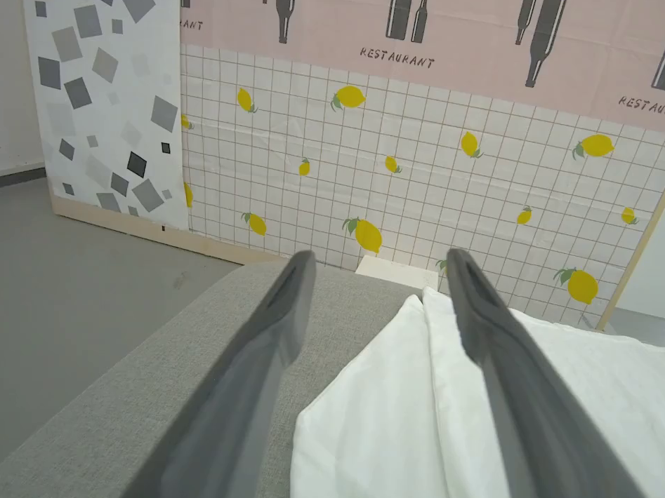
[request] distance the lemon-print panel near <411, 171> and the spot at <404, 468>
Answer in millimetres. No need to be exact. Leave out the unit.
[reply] 754
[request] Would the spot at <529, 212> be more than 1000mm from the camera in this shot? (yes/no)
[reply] no
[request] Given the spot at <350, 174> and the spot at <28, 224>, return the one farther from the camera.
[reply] spot at <28, 224>
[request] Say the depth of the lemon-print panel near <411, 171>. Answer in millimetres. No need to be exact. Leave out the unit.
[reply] 880
